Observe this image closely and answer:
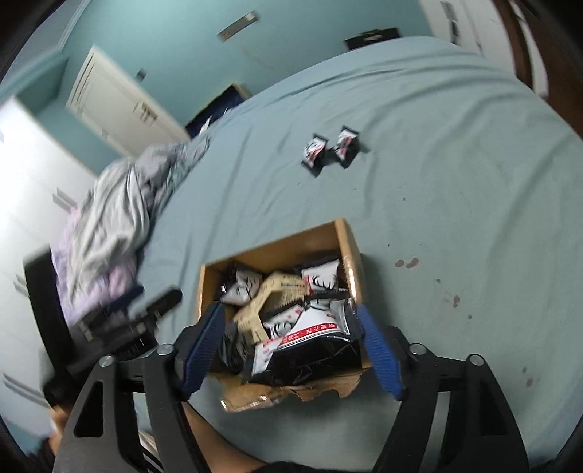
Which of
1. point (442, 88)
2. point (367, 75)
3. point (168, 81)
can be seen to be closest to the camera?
point (442, 88)

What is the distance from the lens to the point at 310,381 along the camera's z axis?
137 mm

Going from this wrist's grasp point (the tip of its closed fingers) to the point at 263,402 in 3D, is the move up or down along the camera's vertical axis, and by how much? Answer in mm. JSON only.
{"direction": "down", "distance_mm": 79}

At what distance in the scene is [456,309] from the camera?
161mm

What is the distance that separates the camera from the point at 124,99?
1408 millimetres

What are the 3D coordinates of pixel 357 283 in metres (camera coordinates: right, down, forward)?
(0.049, 0.027, 0.158)

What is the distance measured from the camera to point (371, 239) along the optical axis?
0.244 meters

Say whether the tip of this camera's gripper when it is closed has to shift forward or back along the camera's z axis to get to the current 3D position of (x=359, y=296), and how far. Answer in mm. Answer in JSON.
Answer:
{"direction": "forward", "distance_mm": 23}

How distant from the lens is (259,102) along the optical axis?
28.24 inches

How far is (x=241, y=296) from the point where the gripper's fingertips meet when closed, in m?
0.114

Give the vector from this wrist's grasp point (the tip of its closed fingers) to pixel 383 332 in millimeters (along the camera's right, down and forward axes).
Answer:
(39, 0, -43)

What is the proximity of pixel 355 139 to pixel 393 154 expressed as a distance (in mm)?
62

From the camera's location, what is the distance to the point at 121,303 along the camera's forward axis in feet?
0.658

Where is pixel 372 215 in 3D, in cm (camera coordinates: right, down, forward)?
(9.9, -3.9, 25.7)

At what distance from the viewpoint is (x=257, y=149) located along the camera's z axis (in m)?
0.494

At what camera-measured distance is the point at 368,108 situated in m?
0.358

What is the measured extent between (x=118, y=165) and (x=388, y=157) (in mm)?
1029

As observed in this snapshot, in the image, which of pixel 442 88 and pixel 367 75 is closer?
pixel 442 88

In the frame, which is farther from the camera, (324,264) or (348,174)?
(348,174)

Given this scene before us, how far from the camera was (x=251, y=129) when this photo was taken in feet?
1.937

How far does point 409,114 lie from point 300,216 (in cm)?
26.7

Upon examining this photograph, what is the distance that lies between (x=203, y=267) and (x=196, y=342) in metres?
0.186

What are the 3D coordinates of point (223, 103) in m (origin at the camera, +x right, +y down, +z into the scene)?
(-0.544, -1.173, 1.500)

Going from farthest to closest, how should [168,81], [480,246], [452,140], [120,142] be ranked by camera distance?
[120,142] > [168,81] > [452,140] > [480,246]

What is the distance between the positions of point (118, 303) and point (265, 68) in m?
1.840

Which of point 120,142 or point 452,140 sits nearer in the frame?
point 452,140

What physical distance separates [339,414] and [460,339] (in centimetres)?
13.5
